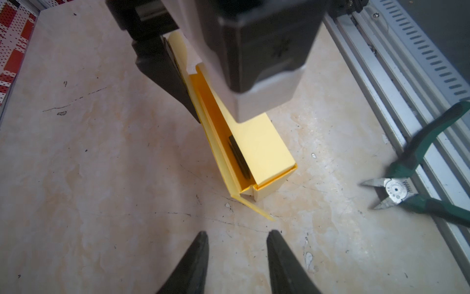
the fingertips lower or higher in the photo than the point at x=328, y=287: higher
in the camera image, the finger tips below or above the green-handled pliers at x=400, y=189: below
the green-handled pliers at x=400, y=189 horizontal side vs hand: right
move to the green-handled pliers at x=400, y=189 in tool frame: right by 200 mm / down by 48 mm / forward by 95 mm
